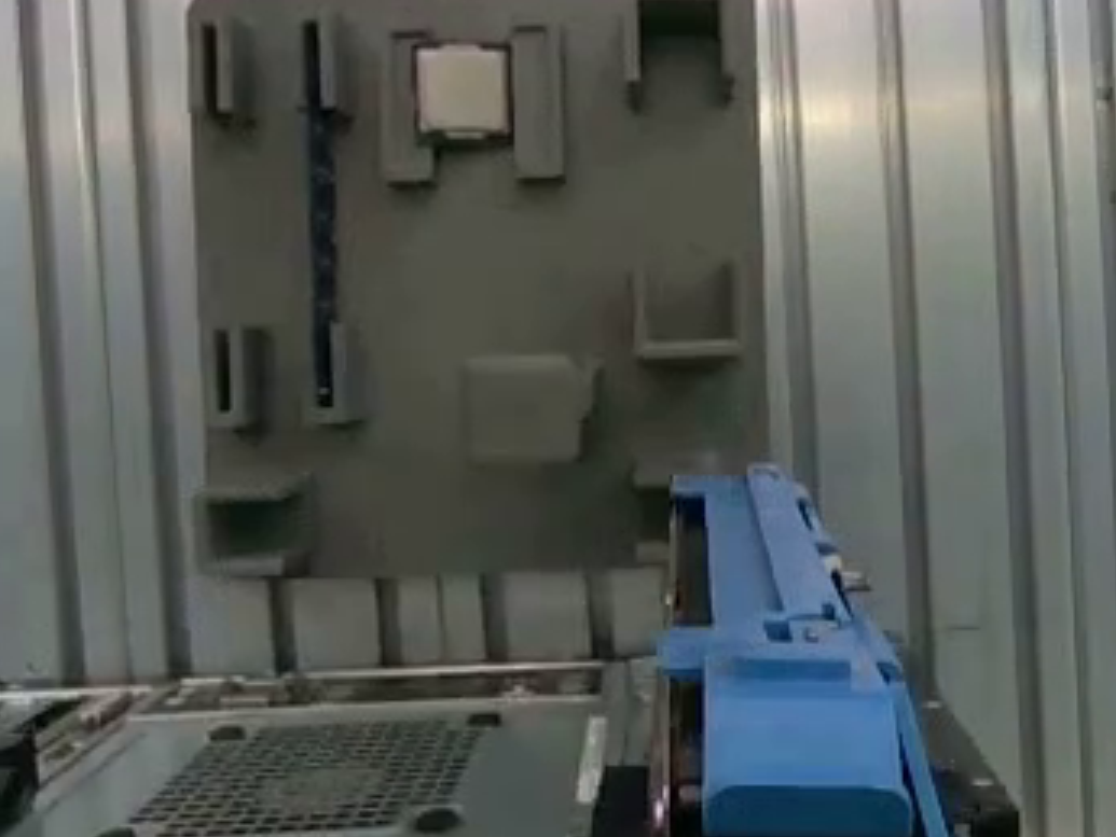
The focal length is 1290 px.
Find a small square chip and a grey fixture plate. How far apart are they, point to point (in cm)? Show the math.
Small square chip: at (460, 92), depth ≈ 46.7 cm
Grey fixture plate: at (473, 269), depth ≈ 46.8 cm
Offset across the image ≈ 6.5 cm
Depth offset = 46.8 − 46.7 = 0.1 cm
Distance = √(offset across the image² + depth offset²) = √(6.5² + 0.1²) = 6.5 cm
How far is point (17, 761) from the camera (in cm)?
39.4
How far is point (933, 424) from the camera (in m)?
0.482
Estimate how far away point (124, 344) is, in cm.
47.9
